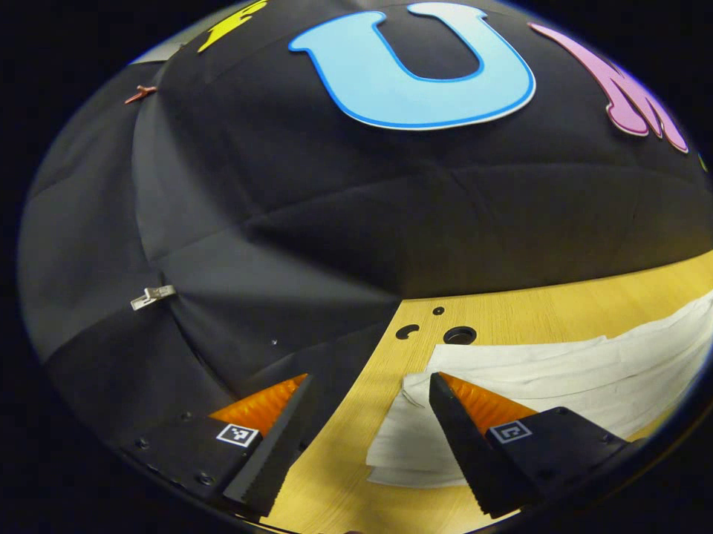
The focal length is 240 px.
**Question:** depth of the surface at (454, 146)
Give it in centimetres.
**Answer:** The surface at (454, 146) sits about 25.2 centimeters away.

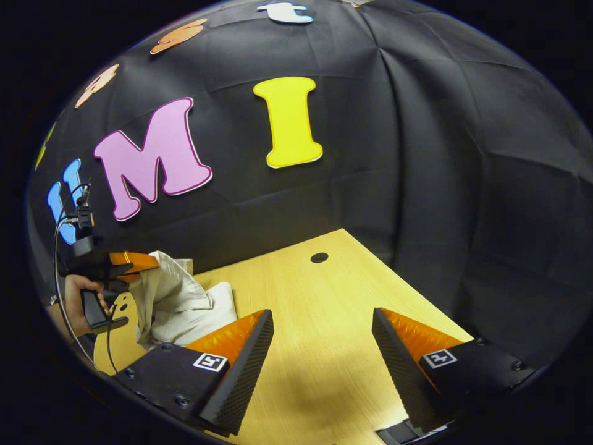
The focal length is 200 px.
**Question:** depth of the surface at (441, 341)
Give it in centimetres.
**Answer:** The surface at (441, 341) sits about 6.9 centimeters away.

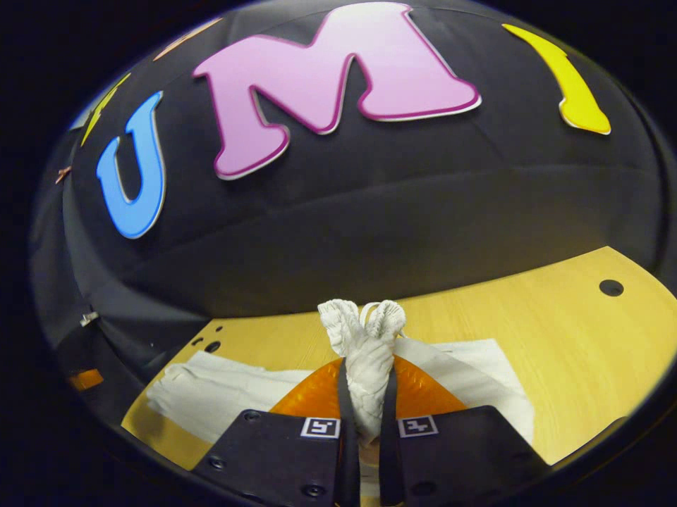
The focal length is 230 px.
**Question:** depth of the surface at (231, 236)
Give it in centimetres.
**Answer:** The surface at (231, 236) sits about 45.8 centimeters away.

